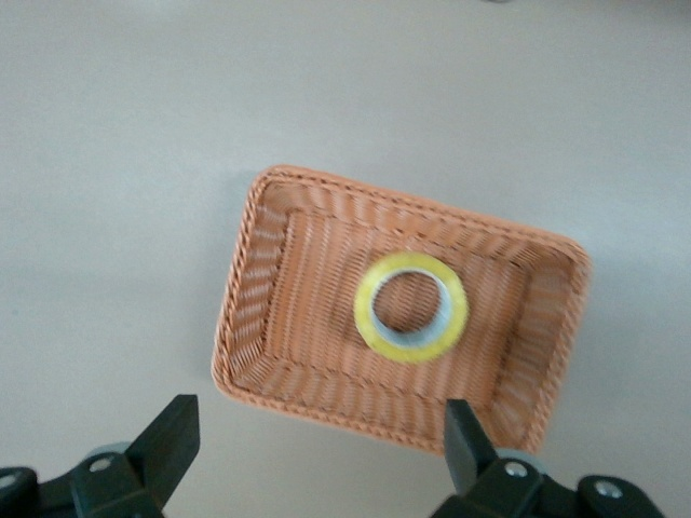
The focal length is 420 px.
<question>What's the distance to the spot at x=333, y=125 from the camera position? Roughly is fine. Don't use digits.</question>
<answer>forty-six centimetres</answer>
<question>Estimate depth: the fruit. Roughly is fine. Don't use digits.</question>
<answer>not in view</answer>
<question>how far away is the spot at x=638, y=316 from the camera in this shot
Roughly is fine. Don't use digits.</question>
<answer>forty-seven centimetres</answer>
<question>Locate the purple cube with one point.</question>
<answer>not in view</answer>
